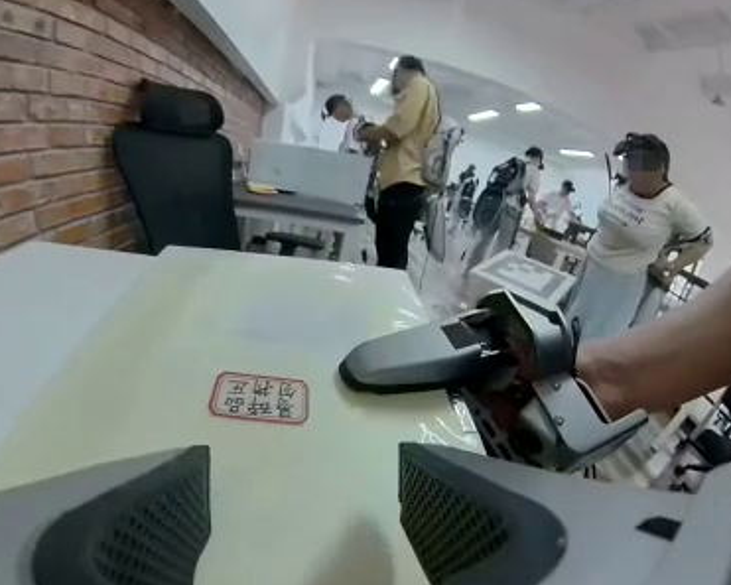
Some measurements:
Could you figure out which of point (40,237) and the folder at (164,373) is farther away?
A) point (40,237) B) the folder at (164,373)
A
